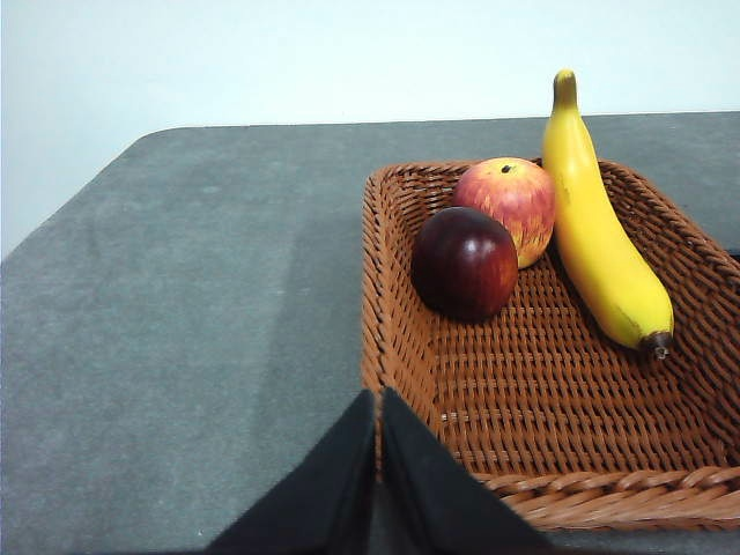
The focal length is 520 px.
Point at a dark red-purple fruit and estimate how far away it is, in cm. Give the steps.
Pixel: (464, 257)
Edges: (415, 239), (513, 289)
Span in pixels = sqrt((513 - 415)^2 + (289 - 239)^2) = 110 px
Physical span ≈ 6.4 cm
Depth = focal length * physical span / span in pixels = 520 * 6.4 / 110 = 30.3 cm
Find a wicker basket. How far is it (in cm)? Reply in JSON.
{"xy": [592, 434], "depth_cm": 25.1}
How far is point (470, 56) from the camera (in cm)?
65.8
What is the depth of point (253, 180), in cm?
54.6
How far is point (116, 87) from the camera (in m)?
0.67
